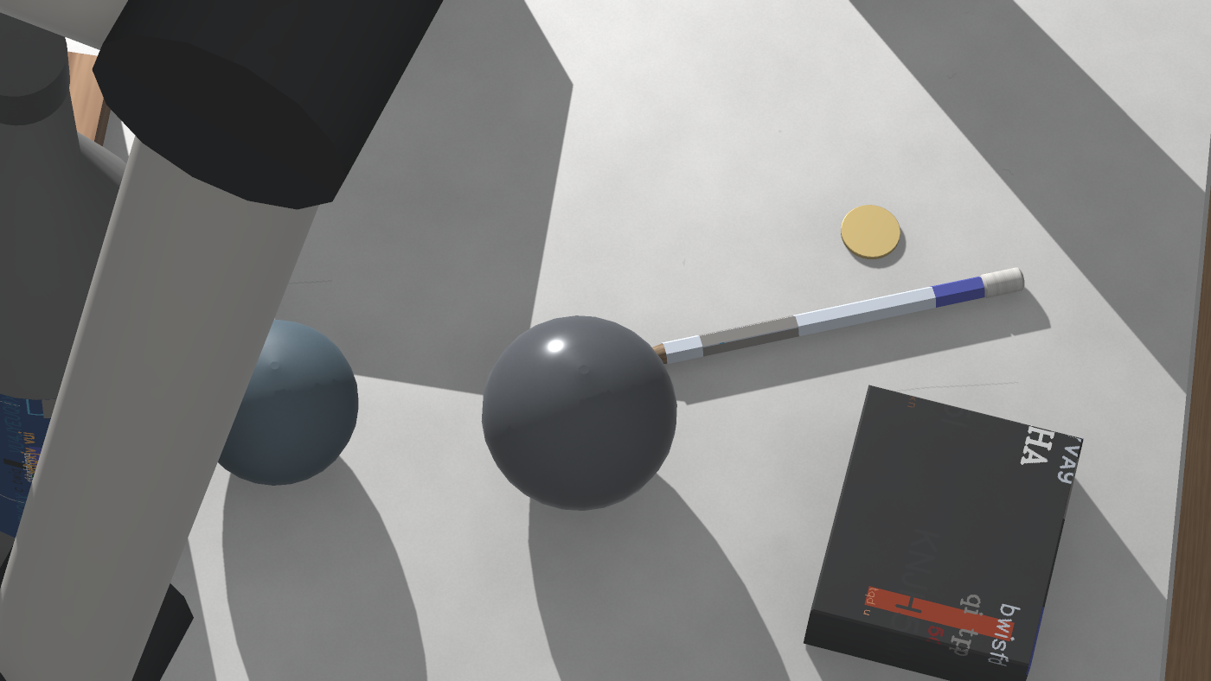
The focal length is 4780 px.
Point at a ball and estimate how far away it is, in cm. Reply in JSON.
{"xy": [579, 413], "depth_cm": 159.7}
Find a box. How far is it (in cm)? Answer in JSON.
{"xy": [943, 540], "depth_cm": 162.1}
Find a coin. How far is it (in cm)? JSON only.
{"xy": [870, 232], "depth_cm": 170.4}
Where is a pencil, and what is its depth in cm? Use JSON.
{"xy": [842, 315], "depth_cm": 168.2}
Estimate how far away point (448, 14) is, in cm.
173.8
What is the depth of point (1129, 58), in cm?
174.4
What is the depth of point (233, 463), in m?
1.62
